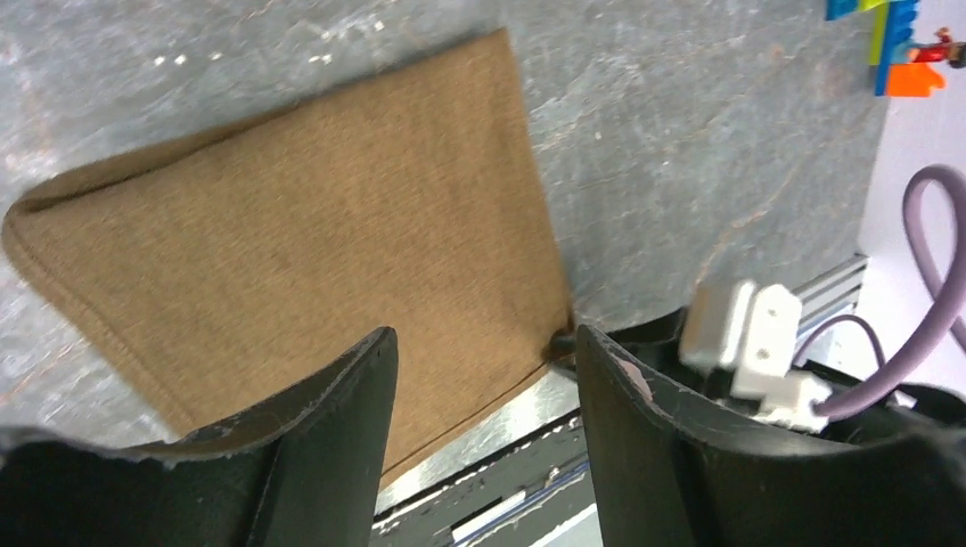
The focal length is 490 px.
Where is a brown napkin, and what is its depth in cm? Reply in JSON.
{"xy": [226, 253], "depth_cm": 23.5}
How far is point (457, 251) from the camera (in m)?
0.307
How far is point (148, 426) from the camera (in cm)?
24.0
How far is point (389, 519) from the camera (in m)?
0.344
